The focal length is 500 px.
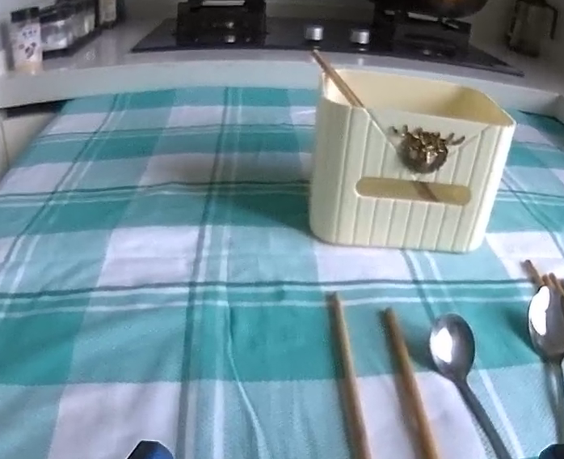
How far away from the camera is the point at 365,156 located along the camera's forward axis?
15.32 inches

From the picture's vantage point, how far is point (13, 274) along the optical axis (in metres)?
0.384

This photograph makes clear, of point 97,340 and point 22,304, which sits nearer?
point 97,340

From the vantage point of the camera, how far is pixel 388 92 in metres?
0.480

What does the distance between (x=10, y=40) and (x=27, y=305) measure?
2.299 ft

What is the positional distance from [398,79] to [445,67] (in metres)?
0.446

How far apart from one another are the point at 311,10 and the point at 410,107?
92.0 cm

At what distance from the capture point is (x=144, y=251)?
41.4cm

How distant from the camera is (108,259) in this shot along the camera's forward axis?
405 mm

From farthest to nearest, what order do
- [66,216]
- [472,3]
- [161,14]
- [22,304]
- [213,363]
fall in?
1. [161,14]
2. [472,3]
3. [66,216]
4. [22,304]
5. [213,363]

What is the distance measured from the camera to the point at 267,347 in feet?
1.067

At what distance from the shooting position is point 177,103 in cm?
74.7

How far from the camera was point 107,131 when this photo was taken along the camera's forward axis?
65.8cm

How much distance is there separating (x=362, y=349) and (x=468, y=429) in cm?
9.0

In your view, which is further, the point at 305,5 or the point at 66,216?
the point at 305,5

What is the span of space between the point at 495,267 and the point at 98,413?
13.54 inches

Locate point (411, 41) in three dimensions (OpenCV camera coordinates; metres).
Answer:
(0.262, -0.411, 0.998)

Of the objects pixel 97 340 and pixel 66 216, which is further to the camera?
pixel 66 216

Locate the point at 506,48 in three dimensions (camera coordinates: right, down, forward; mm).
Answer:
(600, -531, 1237)

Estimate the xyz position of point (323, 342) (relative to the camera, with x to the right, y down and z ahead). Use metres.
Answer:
(0.028, 0.076, 0.331)

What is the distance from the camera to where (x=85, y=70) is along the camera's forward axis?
29.77 inches

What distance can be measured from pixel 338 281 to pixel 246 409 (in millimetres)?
142

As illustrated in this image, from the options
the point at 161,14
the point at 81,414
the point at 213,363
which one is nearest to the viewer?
the point at 81,414
